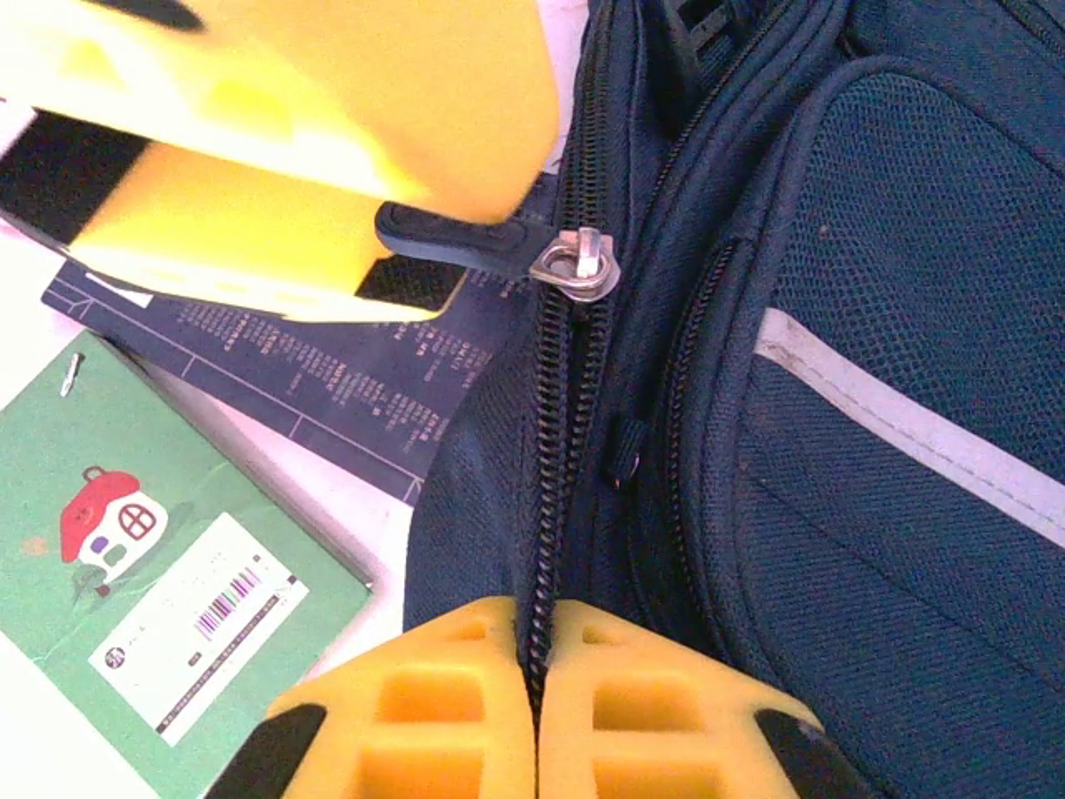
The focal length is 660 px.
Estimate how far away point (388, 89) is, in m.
0.053
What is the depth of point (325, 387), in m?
0.247
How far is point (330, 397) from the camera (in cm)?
24.6
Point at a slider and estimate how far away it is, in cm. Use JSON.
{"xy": [573, 258], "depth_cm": 9.1}
